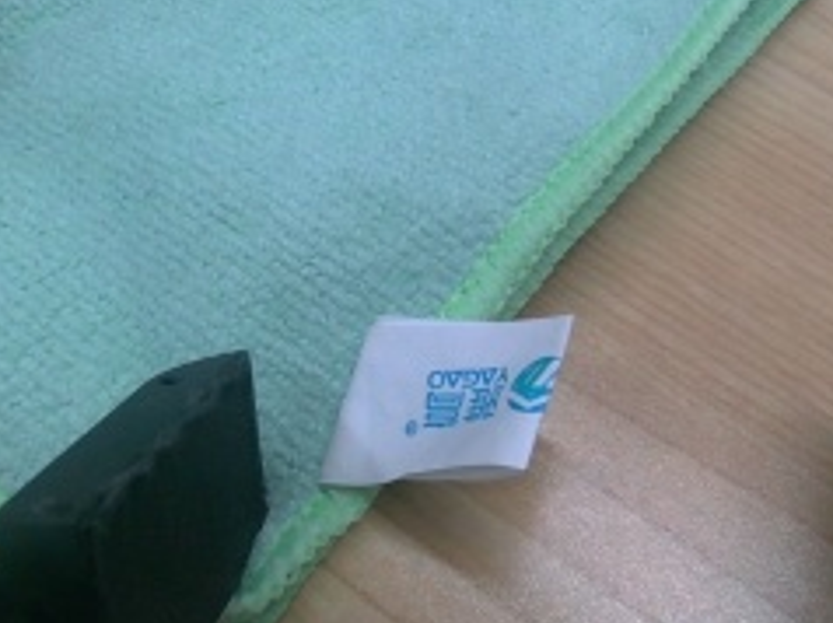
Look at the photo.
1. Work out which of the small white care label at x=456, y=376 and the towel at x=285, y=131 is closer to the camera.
The small white care label.
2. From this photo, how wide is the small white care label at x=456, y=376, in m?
0.024 m.
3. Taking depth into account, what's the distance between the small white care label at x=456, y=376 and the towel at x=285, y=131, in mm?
61 mm.
